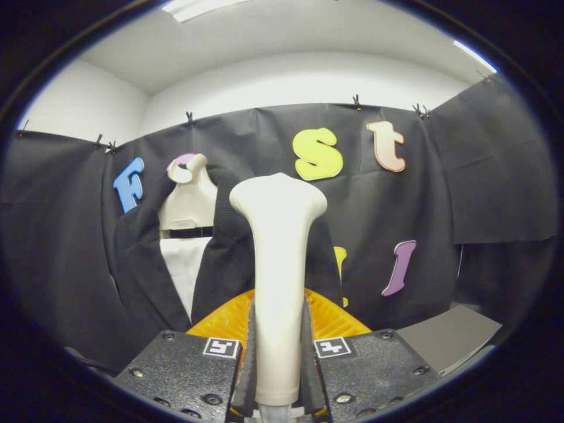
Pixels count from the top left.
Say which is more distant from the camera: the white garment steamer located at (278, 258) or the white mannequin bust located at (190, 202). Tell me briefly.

the white mannequin bust

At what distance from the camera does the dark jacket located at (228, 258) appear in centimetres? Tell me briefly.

Roughly 18.6 cm.

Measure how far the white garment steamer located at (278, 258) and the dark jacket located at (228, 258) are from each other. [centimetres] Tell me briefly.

Around 9.4 cm, point to point.

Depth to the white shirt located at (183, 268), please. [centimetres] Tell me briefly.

Around 19.7 cm.

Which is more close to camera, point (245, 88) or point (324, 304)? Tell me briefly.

That's point (324, 304).

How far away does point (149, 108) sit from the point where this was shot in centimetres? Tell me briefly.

Roughly 75.6 cm from the viewpoint.

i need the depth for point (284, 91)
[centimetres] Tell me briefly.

Maybe 70.9 cm.

